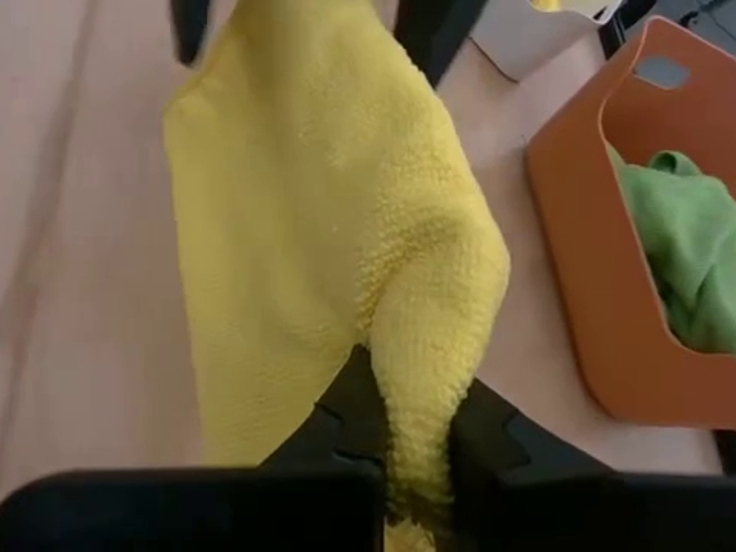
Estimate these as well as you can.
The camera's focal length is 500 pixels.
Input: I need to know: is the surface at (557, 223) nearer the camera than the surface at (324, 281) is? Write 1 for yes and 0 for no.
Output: 0
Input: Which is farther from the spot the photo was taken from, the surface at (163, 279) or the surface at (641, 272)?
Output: surface at (641, 272)
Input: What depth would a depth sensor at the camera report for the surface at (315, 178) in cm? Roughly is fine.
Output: 12
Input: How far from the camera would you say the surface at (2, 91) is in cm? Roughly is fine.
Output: 21
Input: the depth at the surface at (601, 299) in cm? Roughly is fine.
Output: 34
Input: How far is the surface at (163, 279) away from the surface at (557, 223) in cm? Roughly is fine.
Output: 28
